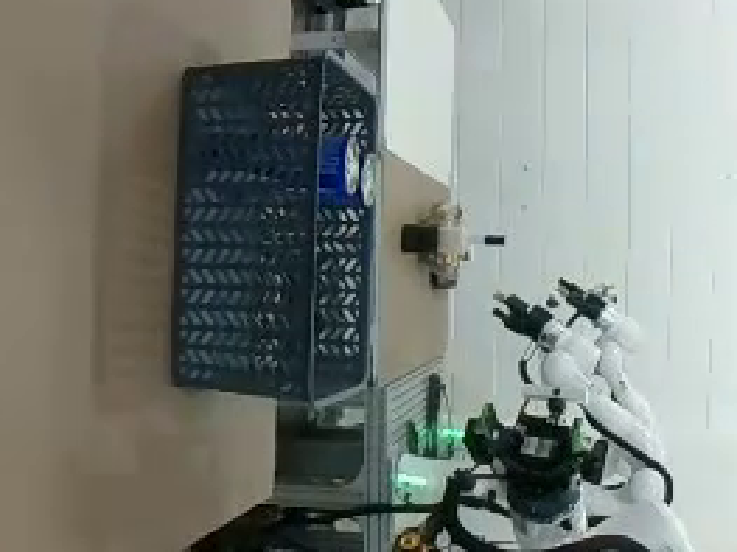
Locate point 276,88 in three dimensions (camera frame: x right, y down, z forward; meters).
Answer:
(-0.078, -0.158, 0.838)

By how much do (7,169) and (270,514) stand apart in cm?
256.7

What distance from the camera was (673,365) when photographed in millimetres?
4202

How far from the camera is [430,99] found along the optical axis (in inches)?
129.99

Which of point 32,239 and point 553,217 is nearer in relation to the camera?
point 32,239

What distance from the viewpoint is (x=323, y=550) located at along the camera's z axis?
2969 millimetres

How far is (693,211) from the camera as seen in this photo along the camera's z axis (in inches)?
167.21

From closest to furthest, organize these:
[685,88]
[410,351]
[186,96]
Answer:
1. [186,96]
2. [410,351]
3. [685,88]

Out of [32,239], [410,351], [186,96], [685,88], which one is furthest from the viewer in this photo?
[685,88]

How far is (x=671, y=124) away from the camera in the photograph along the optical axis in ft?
14.159

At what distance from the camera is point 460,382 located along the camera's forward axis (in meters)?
4.486

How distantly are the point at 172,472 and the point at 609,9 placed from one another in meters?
4.046

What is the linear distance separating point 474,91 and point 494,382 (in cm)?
133.0

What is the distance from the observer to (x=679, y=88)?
4.321 metres

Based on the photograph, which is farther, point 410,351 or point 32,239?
point 410,351

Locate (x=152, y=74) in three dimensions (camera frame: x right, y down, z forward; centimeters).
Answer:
(-17.6, -16.6, 80.6)

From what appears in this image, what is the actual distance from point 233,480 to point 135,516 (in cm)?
24.3

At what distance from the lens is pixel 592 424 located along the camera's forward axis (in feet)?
3.544

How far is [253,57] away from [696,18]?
377.1 cm

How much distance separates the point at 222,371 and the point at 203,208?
13.7 cm

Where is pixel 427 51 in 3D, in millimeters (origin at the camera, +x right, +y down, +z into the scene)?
(185, -731, 3236)

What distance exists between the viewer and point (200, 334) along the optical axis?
2.716 ft
